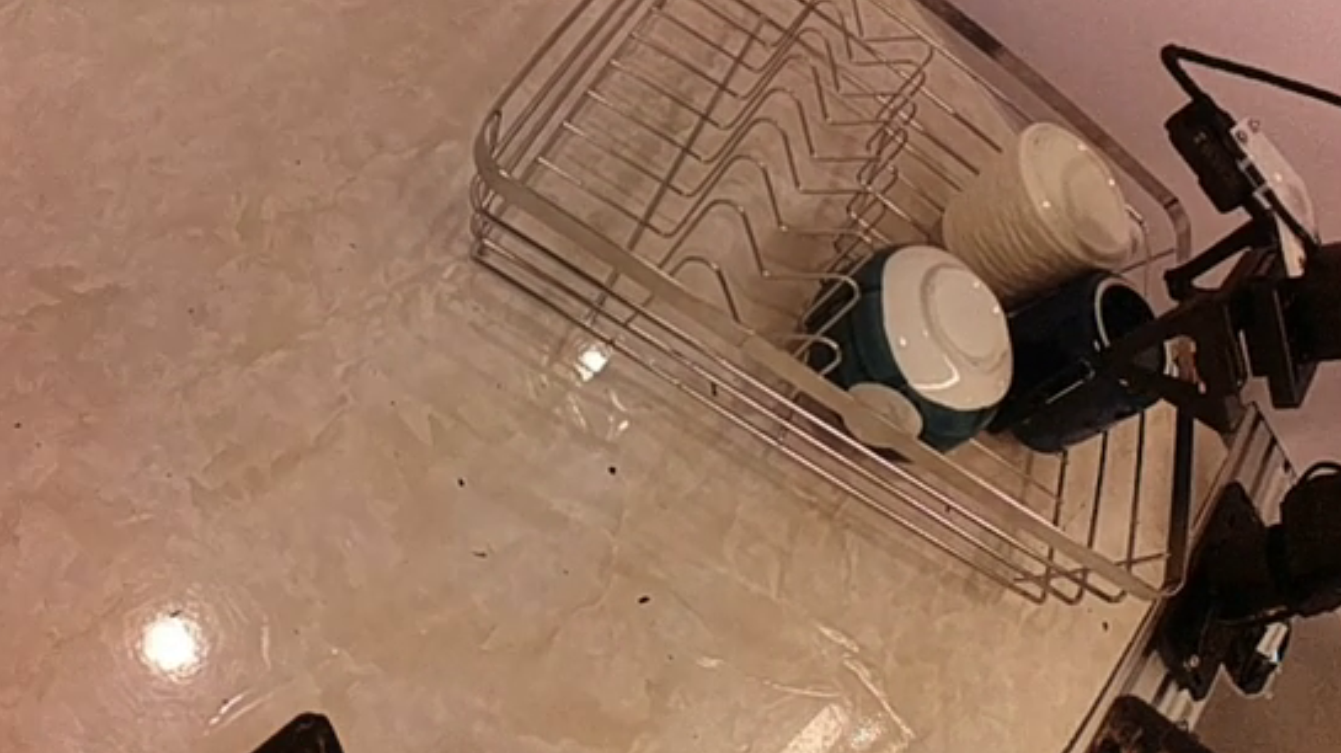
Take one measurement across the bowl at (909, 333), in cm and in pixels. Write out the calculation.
Physical size ≈ 10.2 cm
Opposite edges: (864, 263), (966, 440)
Size in pixels = √((966 − 864)² + (440 − 263)²) = 204 px
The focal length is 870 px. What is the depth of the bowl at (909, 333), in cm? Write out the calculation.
Depth = focal length × physical size ÷ size in pixels = 870 × 10.2 ÷ 204 = 43.5 cm
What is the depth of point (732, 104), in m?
0.539
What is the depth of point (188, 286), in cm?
34.1
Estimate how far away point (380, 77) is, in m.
0.430
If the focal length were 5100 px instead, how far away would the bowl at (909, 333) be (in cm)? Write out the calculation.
Depth = focal length × physical size ÷ size in pixels = 5100 × 10.2 ÷ 204 = 255.0 cm
